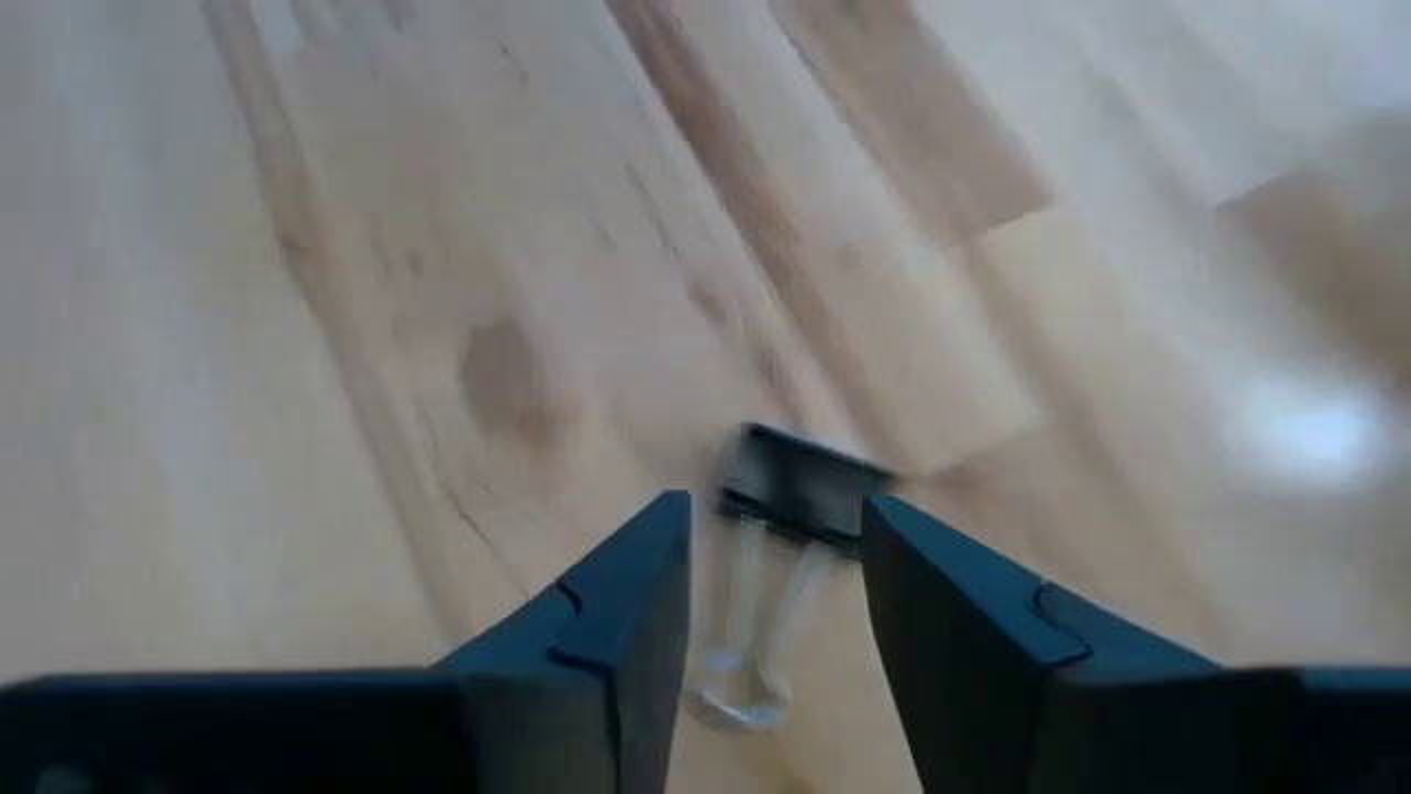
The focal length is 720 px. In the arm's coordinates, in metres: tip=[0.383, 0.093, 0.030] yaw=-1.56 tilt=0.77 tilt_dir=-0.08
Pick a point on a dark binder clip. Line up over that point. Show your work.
Dark binder clip: pixel (803, 479)
Spot straight below the gripper: (753, 568)
Offset right in the picture ≈ 0.011 m
Offset up in the picture ≈ 0.019 m
Picture right, in the arm's axes = (cos(yaw), sin(yaw)) = (cos(-1.56), sin(-1.56)) = (0.011, -1.000)
Picture up, in the arm's axes = (-sin(yaw), cos(yaw)) = (1.000, 0.011)
Move = offset right * picture right + offset up * picture up = 0.011 * (0.011, -1.000) + 0.019 * (1.000, 0.011) = (0.019, -0.011) m
New position = tip + move = (0.383, 0.093) + (0.019, -0.011) = (0.402, 0.082) m
Distance to move = sqrt(0.019^2 + (-0.011)^2) = 0.022 m
Already lined up (within 0.02 m)? 0.022 >= 0.02, so no
